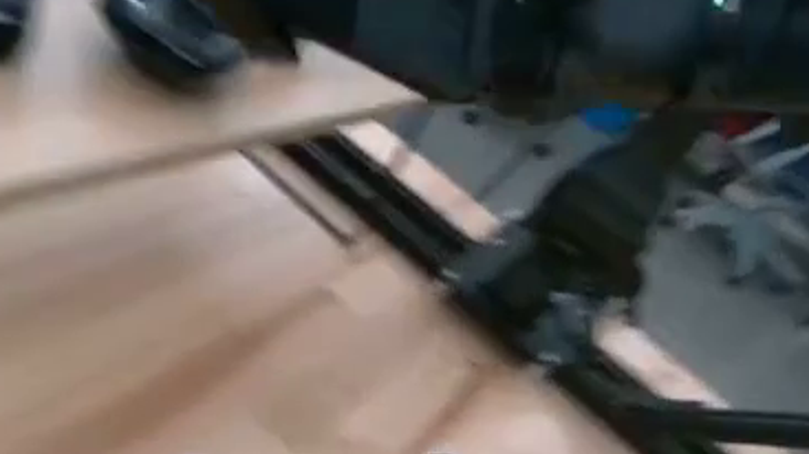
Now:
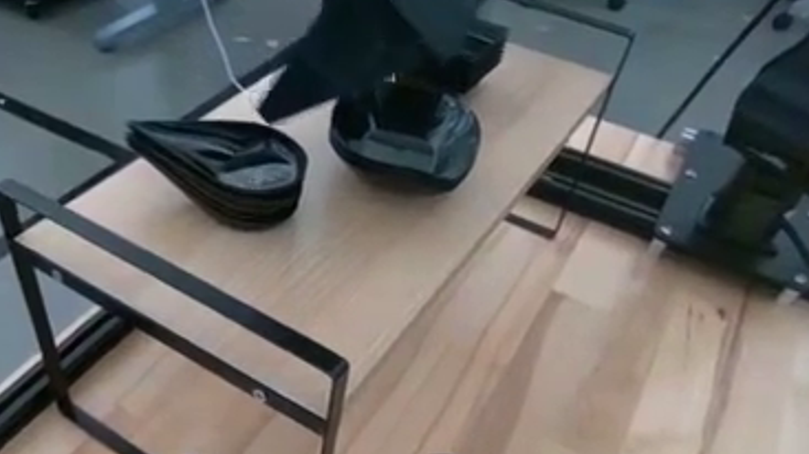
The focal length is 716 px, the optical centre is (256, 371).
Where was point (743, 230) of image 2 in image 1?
[515, 296]
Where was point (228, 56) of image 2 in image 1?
hidden
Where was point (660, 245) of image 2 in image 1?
[440, 287]
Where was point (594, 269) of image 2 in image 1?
[373, 286]
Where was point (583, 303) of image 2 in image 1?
[348, 308]
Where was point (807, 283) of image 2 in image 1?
[554, 362]
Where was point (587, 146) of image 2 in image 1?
[418, 188]
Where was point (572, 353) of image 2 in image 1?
[312, 345]
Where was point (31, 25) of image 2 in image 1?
out of view
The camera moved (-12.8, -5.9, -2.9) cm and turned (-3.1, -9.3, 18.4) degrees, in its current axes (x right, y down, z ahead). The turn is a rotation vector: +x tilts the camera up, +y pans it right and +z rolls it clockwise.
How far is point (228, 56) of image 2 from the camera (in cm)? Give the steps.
In image 1: hidden, so can't triangulate
Depth by eye ≈ 257.8 cm
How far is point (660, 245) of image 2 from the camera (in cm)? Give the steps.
In image 1: (440, 287)
Lens distortion: small
Corrected for the turn = (440, 287) rotated by (3.1, 9.3, -18.4) degrees = (525, 166)
Shift in x = 525 - 660 = -135 px
Pixels from centre = 525 - 256 = 269 px
Depth = (focal length * move right - pixels from centre * move ahead) / shift = (716 * (-12.8) - 269 * (-2.9)) / (-135) = (-9164.8 - (-780.1)) / (-135) = -8384.7 / (-135) = 62.1 cm
